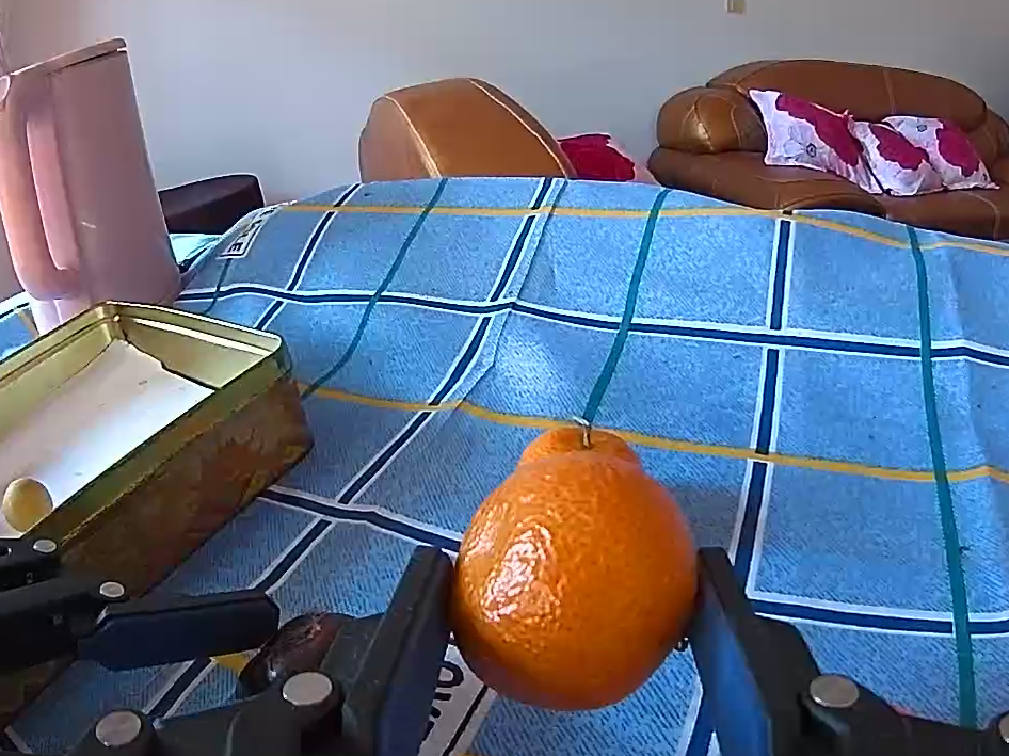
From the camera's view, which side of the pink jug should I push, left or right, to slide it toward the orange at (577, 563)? left
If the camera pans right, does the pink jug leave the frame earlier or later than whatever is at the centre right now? earlier
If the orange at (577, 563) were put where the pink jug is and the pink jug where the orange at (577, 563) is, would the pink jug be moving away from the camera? no
